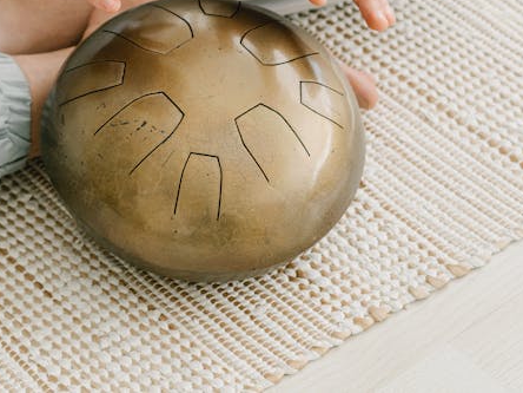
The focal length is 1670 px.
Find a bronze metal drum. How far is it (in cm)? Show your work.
Position in the image: (204, 138)
Edges: (44, 117), (362, 159)
Size in the image = √((362 − 44)² + (159 − 117)²) = 321 px
Physical size ≈ 30.0 cm
Distance = focal length × physical size ÷ size in the image = 1670 × 30.0 ÷ 321 = 156.1 cm
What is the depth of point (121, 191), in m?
1.547
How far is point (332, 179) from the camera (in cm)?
157.4
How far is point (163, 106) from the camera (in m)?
1.547
